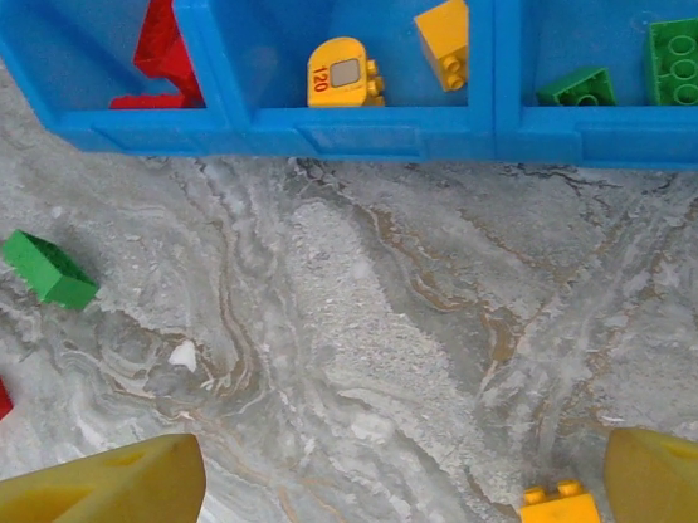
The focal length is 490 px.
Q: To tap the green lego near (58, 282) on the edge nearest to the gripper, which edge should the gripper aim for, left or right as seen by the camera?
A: right
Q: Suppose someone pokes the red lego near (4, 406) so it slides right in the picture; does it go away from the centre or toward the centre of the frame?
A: toward the centre
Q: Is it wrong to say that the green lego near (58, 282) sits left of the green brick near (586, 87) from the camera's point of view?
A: no
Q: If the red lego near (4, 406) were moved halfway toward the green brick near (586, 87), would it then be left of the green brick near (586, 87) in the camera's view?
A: yes
